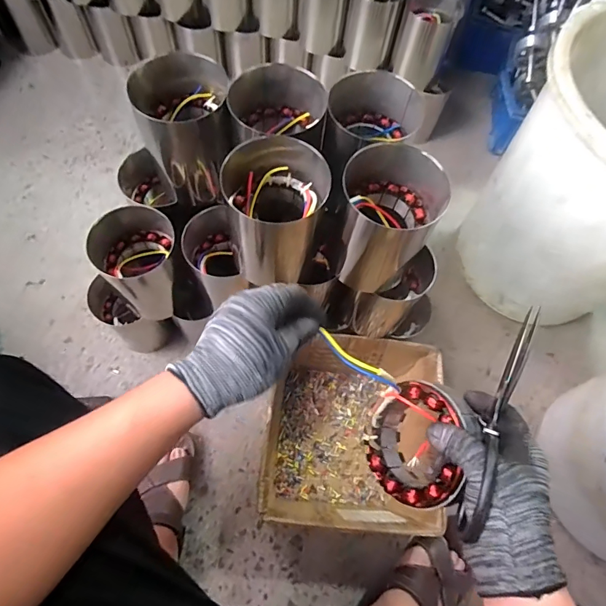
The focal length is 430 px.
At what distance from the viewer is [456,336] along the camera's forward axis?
924mm

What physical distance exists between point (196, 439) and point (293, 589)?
30.7 centimetres

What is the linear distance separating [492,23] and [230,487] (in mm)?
1337

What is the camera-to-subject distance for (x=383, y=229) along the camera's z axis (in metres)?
0.51

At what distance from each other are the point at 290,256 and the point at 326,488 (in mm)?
450

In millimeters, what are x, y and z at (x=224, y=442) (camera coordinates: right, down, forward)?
(-150, 266, 810)

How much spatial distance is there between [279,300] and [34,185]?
0.90 m

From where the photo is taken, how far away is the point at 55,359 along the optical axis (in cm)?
80.3

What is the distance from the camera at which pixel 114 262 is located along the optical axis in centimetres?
67.3

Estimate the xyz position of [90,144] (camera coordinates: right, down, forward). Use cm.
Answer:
(-53.0, -39.6, 106.0)

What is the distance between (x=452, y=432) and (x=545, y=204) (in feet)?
1.56

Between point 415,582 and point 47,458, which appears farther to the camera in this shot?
point 415,582

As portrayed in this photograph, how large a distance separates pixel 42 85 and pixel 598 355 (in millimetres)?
1532

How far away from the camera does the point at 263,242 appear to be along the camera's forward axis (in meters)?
0.54

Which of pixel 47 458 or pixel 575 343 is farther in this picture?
pixel 575 343

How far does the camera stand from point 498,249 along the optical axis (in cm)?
82.2

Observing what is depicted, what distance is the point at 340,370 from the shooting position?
85.0cm

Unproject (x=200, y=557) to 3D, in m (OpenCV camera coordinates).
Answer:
(-0.175, 0.434, 0.726)

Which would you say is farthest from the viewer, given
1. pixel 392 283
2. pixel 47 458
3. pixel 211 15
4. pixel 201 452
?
pixel 211 15

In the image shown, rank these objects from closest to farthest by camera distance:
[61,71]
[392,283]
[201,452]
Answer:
1. [392,283]
2. [201,452]
3. [61,71]

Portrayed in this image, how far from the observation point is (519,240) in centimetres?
75.0

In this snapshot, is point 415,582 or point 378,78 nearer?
point 378,78

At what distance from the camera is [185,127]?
54.4 centimetres
